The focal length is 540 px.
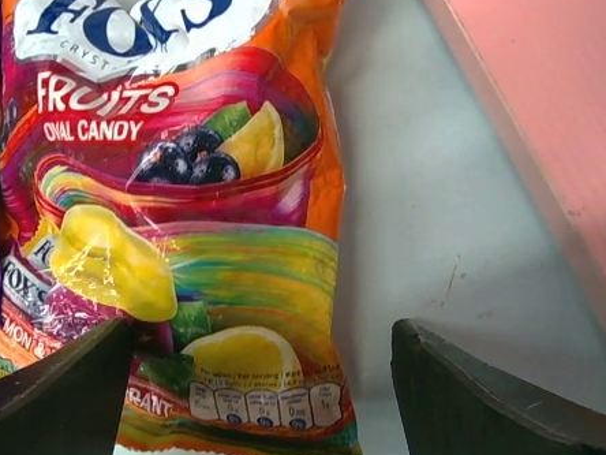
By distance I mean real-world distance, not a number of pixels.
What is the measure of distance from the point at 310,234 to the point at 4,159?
0.10 meters

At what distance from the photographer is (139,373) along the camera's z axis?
0.14 m

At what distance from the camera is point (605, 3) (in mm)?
137

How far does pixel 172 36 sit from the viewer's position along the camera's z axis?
0.13 meters

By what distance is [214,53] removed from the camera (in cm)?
12.9

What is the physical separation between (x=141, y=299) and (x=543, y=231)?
0.11 meters

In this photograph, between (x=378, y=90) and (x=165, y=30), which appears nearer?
(x=165, y=30)

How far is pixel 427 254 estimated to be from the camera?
0.516ft

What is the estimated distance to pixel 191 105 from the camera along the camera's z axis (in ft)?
0.41

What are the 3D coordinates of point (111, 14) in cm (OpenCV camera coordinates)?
(-5.5, -6.0, 15.2)

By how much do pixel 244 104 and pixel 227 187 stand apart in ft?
0.07

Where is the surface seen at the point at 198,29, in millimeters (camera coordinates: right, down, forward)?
(-26, -48, 132)

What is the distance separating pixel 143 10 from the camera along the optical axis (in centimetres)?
14.6

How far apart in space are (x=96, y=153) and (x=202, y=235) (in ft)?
0.11

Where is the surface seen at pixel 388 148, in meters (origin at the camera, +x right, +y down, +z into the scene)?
(0.026, -0.024, 0.167)

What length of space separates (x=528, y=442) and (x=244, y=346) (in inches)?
2.85

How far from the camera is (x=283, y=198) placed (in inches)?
5.40

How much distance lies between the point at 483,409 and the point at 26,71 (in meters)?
0.14

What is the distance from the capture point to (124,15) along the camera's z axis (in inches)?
5.98

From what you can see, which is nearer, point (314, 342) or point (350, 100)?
point (314, 342)

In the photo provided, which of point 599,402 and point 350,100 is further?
point 350,100

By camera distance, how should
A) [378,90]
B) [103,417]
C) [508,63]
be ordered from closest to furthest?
[103,417], [508,63], [378,90]

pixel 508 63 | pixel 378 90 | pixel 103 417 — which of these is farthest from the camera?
pixel 378 90
